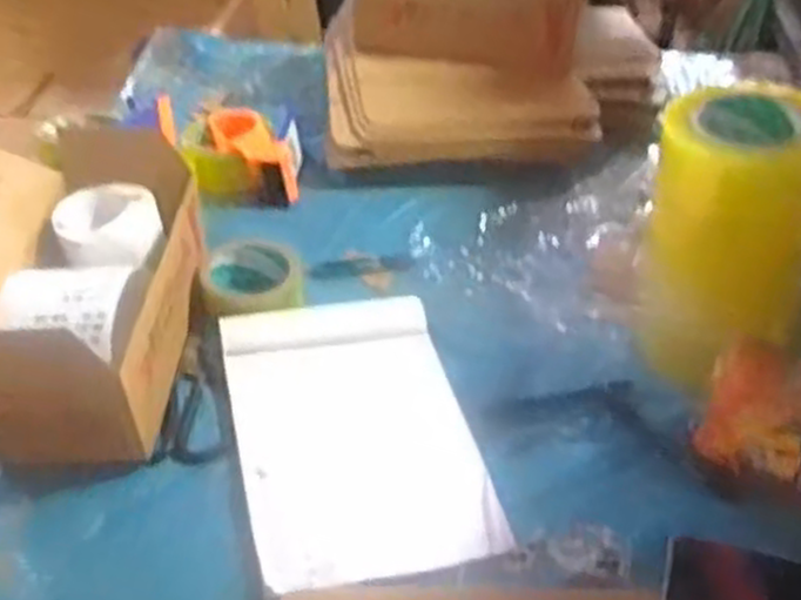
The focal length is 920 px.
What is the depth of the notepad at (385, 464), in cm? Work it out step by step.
Edges: (340, 302), (391, 580)
Actual size ≈ 23.6 cm
Apparent size = sqrt((391 - 340)^2 + (580 - 302)^2) = 283 px
Distance from the camera = focal length * actual size / apparent size = 920 * 23.6 / 283 = 76.7 cm
